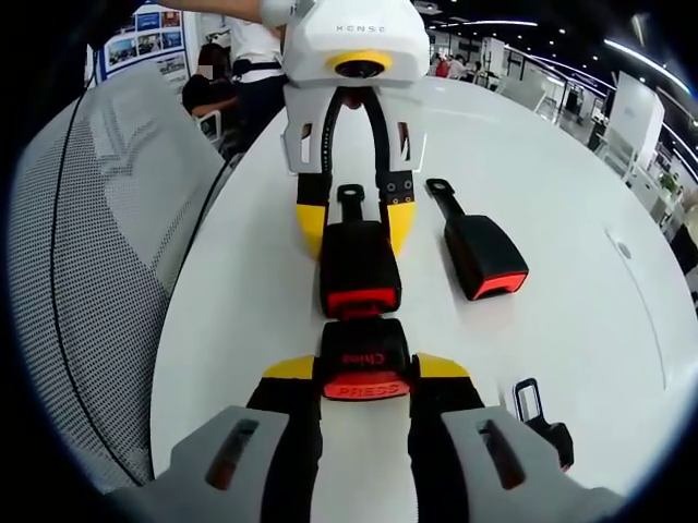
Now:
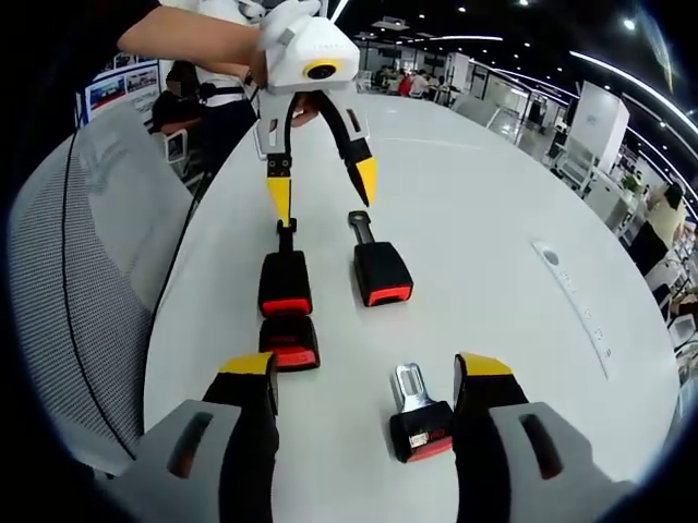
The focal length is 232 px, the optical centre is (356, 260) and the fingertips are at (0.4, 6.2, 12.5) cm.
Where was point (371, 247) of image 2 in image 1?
[467, 221]
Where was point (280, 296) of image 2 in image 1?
[357, 285]
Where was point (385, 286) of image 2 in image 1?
[497, 273]
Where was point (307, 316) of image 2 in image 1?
[392, 316]
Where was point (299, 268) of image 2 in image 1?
[381, 244]
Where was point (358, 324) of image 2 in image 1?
[458, 323]
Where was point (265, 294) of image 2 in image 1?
[331, 282]
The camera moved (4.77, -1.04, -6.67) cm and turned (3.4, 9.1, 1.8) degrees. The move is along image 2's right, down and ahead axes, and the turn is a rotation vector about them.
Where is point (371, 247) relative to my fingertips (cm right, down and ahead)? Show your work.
Match in image 1: (467, 221)
Lens distortion: too large to triangulate
Estimated depth ≈ 25.4 cm
Right of the camera = (x − centre x) × depth / focal length = (371 − 356) × 25.4 / 232 = 1.6 cm
Down from the camera = (y − centre y) × depth / focal length = (247 − 260) × 25.4 / 232 = -1.4 cm
Offset = (right, down, depth) − fingertips = (1.6, -1.4, 25.4) − (0.4, 6.2, 12.5) = (1.2, -7.6, 12.9) cm
Between the fingers? no
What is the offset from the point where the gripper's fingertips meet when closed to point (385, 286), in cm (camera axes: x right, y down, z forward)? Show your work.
Match in image 1: (497, 273)
Lens distortion: too large to triangulate
Estimated depth ≈ 21.7 cm
Right of the camera = (x − centre x) × depth / focal length = (385 − 356) × 21.7 / 232 = 2.7 cm
Down from the camera = (y − centre y) × depth / focal length = (286 − 260) × 21.7 / 232 = 2.4 cm
Offset = (right, down, depth) − fingertips = (2.7, 2.4, 21.7) − (0.4, 6.2, 12.5) = (2.3, -3.8, 9.2) cm
Between the fingers? no
